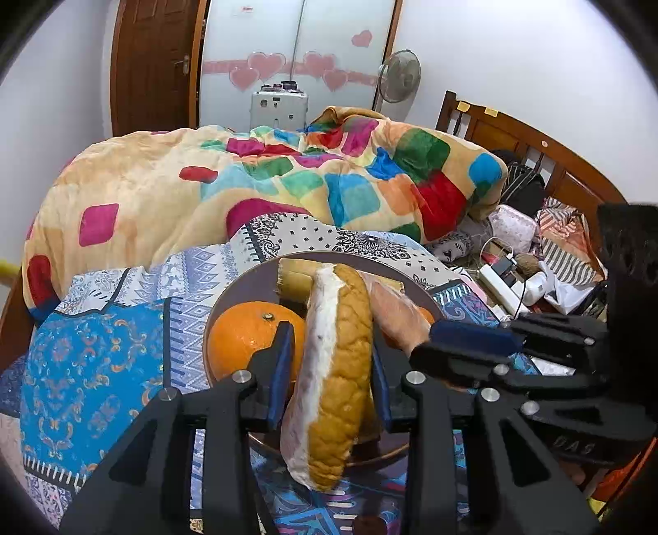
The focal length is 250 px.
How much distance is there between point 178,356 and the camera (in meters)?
0.165

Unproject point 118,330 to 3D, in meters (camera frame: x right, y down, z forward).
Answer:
(-0.189, 0.058, 0.162)

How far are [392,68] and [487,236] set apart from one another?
4.294 ft

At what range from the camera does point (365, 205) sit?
497 millimetres

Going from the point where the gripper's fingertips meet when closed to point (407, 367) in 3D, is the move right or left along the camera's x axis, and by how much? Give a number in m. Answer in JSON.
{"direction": "right", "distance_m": 0.028}

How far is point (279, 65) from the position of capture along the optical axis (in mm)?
1398

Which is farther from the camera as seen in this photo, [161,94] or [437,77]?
[161,94]

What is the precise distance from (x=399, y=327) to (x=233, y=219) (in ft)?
0.962

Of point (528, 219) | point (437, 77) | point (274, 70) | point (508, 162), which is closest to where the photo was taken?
point (528, 219)

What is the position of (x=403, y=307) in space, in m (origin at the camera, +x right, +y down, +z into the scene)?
(0.043, 0.024, 0.143)

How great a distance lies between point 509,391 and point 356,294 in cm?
8.1

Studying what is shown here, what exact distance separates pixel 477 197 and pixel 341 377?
0.600m

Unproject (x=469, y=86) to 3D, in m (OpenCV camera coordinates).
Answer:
(0.853, -1.090, 1.075)

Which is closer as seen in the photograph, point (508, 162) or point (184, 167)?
point (184, 167)

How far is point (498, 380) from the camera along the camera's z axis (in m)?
0.083

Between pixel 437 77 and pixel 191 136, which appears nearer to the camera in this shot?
pixel 191 136

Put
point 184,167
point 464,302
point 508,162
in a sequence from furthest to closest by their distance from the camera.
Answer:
point 508,162, point 184,167, point 464,302

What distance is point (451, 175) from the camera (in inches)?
20.74

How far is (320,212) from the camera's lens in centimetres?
44.6

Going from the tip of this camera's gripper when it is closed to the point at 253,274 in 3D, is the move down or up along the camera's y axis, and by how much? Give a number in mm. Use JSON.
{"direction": "up", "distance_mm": 27}

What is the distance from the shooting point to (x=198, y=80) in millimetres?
1233

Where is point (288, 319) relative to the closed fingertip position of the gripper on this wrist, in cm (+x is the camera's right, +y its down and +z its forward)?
(-2.4, -0.4, 1.0)

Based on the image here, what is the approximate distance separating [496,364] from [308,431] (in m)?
0.088

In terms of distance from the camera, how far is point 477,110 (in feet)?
3.526

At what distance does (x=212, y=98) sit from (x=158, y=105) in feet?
2.601

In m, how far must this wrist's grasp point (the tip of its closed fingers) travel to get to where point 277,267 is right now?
0.119

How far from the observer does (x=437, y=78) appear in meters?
1.267
